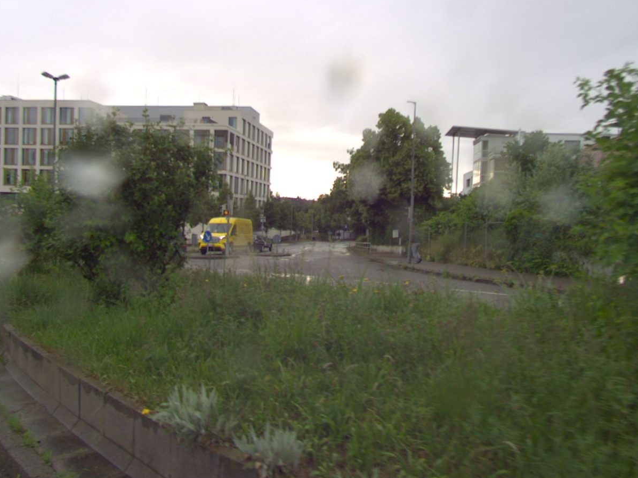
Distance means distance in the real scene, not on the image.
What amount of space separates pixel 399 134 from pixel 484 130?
34.0m

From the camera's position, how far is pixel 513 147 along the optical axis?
61.5 m

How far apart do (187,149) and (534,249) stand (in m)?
14.8

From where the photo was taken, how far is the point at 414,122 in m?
42.8

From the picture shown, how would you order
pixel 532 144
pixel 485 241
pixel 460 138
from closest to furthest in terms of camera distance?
pixel 485 241 < pixel 532 144 < pixel 460 138

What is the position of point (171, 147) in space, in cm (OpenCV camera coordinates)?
(-161, -97, 572)

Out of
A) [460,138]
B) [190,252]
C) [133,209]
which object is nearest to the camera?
[133,209]

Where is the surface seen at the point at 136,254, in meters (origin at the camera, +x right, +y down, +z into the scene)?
(-2.04, 0.16, 5.85)

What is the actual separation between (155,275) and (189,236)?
1.82ft

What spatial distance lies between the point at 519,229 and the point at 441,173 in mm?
22414

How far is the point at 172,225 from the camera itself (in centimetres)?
559

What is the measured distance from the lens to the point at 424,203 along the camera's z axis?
41268mm

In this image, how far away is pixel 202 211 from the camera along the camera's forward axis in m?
6.02

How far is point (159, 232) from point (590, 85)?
4109 mm

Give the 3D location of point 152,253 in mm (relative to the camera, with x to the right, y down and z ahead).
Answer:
(-1834, 153, 5800)

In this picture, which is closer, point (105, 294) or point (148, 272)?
point (148, 272)

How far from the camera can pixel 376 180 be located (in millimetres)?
39902

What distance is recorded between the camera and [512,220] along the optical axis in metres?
18.5

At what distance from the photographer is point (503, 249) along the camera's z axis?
20.0m

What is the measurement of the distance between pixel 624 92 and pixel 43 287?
19.9 ft

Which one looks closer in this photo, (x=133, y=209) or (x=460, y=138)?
(x=133, y=209)

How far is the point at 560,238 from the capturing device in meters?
17.0

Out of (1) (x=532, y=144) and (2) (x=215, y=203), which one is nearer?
(2) (x=215, y=203)
